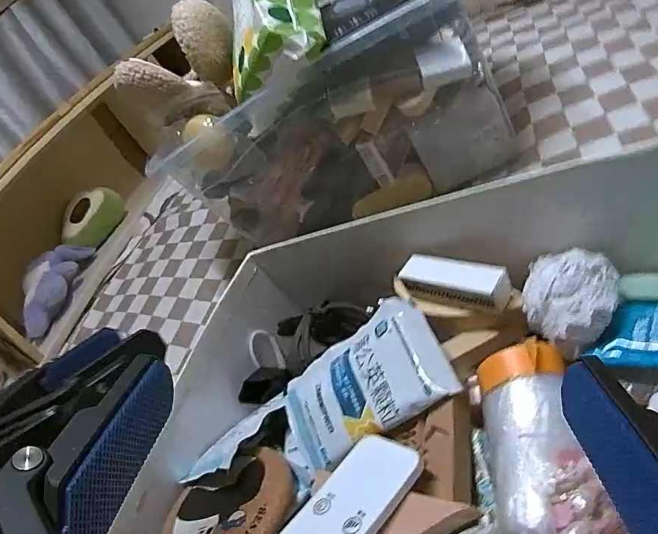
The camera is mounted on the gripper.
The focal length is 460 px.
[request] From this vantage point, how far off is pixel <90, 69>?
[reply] 1.127 metres
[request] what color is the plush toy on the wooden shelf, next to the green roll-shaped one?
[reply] It's a soft purple.
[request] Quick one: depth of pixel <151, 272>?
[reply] 0.735 metres
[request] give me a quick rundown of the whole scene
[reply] The gripper is over a pale open bin full of mixed items, including a printed pouch, a small barcoded box, a fluffy ball and a clear container. Behind it is a transparent tub packed with more stuff on a checkered floor. A wooden shelf with a couple of plush toys is off to the left, with a grey curtain behind.
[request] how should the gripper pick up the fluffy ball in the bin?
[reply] Close gently around its middle with light force, since it looks soft and will squash easily.
